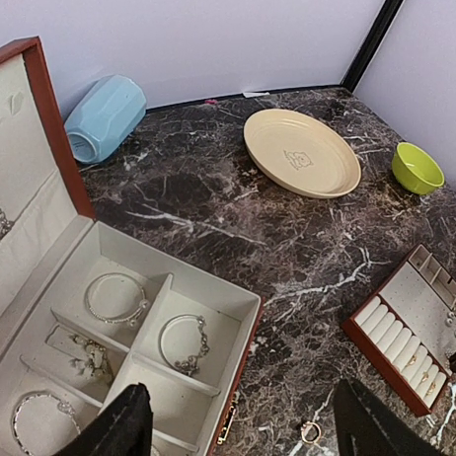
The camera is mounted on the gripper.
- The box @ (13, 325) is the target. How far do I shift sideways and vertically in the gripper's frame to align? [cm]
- The gripper should go 17.5cm to the left and 7.3cm down.
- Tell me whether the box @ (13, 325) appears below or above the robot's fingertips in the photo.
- The box @ (13, 325) appears above the robot's fingertips in the photo.
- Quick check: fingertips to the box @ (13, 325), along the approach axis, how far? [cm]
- 9.9cm in the pointing direction.
